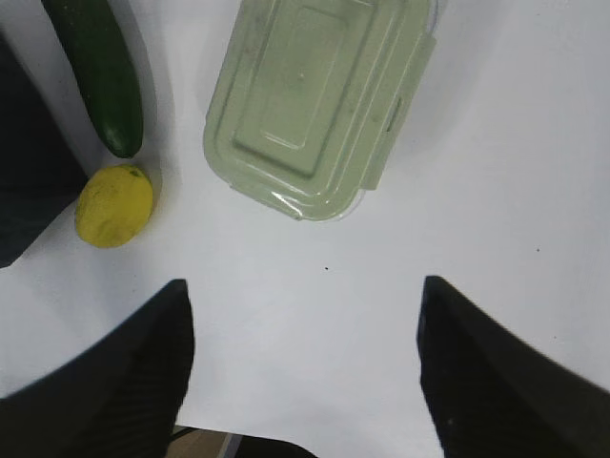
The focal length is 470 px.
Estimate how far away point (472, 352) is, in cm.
8.7
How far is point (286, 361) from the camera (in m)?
0.34
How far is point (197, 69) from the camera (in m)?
0.34
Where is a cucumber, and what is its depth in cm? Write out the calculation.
Position in the image: (88, 29)
Edge pixels: (77, 82), (131, 60)
Size in pixels = sqrt((131 - 77)^2 + (82 - 60)^2) = 58 px
Physical size ≈ 4.0 cm
Distance = focal length * physical size / size in pixels = 470 * 4.0 / 58 = 32.4 cm
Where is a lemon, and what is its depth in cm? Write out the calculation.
Position in the image: (115, 200)
Edge pixels: (114, 167), (114, 246)
Size in pixels = 246 - 167 = 79 px
Physical size ≈ 5.8 cm
Distance = focal length * physical size / size in pixels = 470 * 5.8 / 79 = 34.5 cm
